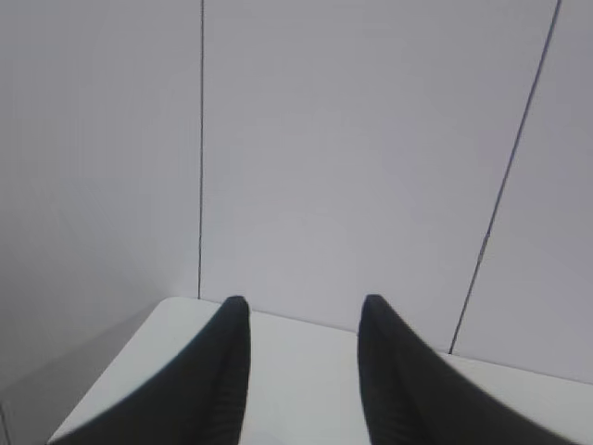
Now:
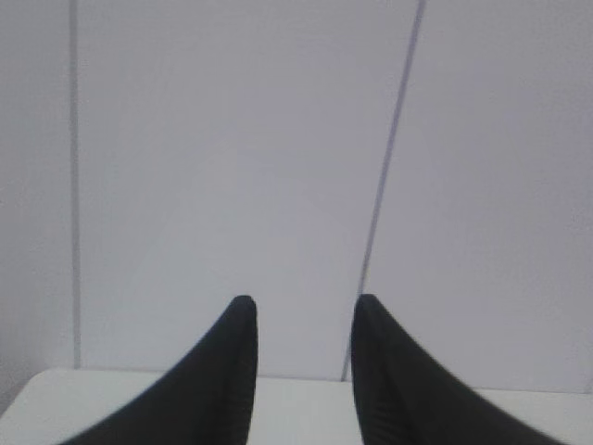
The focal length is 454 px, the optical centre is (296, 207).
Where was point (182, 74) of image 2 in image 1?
[303, 32]
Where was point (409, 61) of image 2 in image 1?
[555, 20]
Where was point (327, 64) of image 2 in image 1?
[459, 22]
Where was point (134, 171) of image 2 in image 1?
[249, 129]
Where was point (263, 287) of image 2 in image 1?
[363, 255]
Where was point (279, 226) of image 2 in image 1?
[386, 194]
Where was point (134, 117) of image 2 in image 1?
[253, 75]
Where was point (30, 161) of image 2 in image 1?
[157, 114]
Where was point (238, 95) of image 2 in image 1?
[358, 54]
